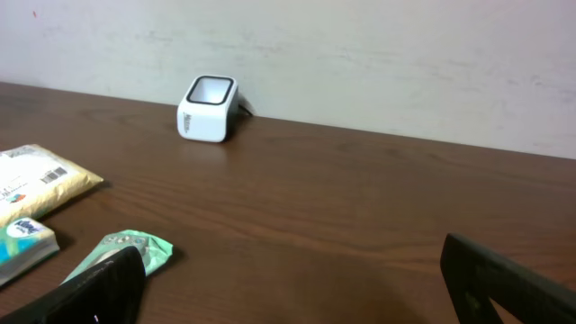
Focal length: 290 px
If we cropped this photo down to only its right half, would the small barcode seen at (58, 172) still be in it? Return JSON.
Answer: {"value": "no"}
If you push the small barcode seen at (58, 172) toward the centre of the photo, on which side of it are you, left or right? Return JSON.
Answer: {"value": "left"}
